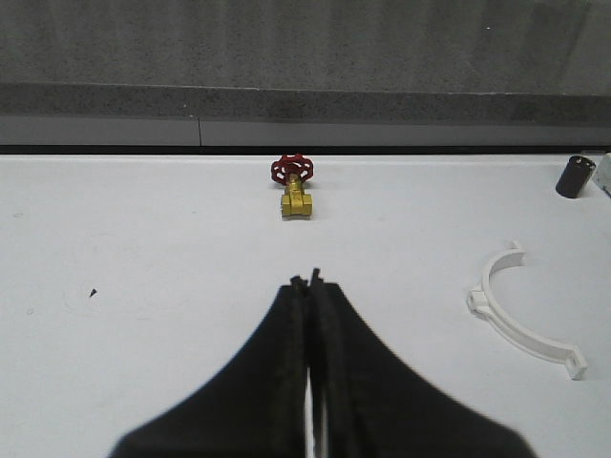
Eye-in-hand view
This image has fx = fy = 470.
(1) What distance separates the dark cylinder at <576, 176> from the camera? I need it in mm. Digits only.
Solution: 577
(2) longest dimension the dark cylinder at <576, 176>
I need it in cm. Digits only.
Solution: 5.3
